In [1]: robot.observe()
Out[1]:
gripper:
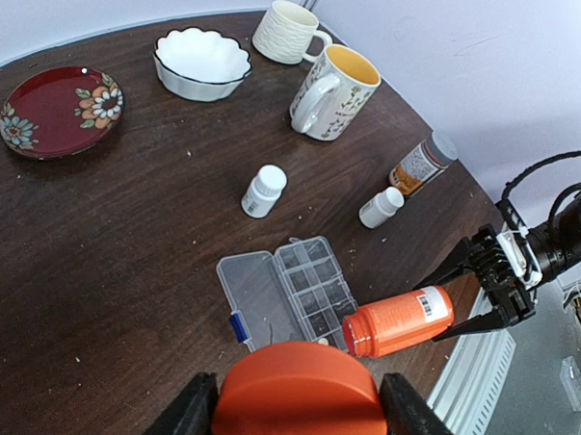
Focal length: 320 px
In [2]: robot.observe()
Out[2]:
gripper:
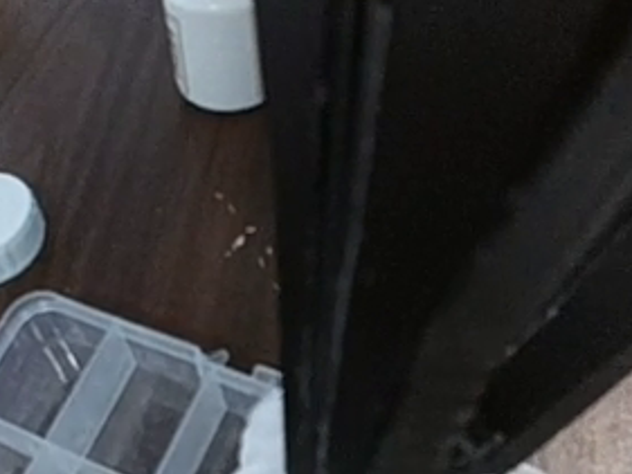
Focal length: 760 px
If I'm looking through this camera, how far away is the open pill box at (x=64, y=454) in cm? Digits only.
14.7
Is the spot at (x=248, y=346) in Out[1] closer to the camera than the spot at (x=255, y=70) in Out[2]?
No.
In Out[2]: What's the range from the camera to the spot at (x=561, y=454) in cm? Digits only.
15.8
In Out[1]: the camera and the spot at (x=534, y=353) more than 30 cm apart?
Yes.
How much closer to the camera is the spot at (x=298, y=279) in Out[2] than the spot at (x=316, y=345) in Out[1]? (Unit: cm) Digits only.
2.5
